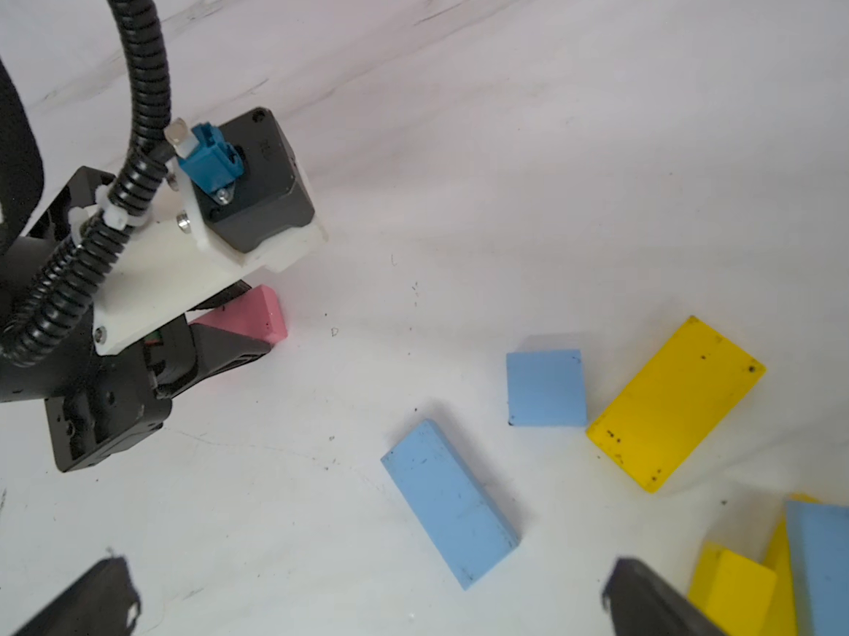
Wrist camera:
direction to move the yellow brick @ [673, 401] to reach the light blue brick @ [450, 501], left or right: left
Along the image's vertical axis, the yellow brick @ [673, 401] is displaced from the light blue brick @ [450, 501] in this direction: up.
